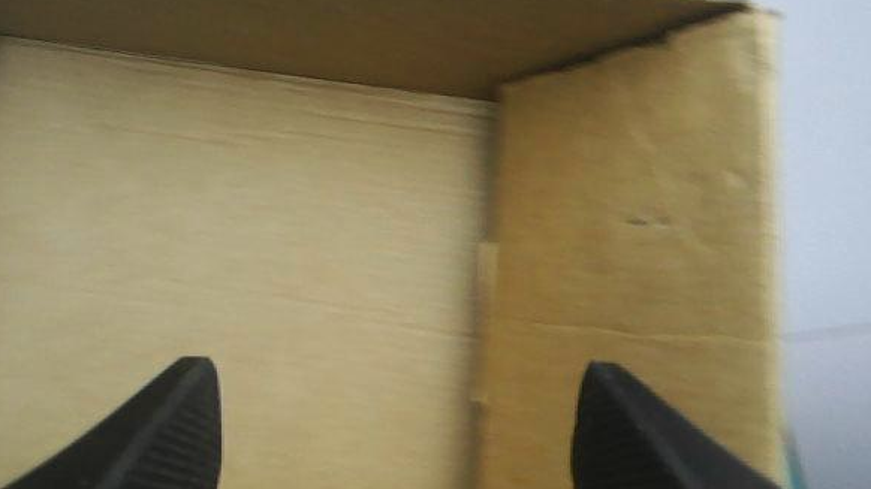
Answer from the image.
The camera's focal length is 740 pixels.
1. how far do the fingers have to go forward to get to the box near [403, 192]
Approximately 188 mm.
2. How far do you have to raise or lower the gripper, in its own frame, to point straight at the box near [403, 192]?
25 mm down.
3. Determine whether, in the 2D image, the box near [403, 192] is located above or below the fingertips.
Above.
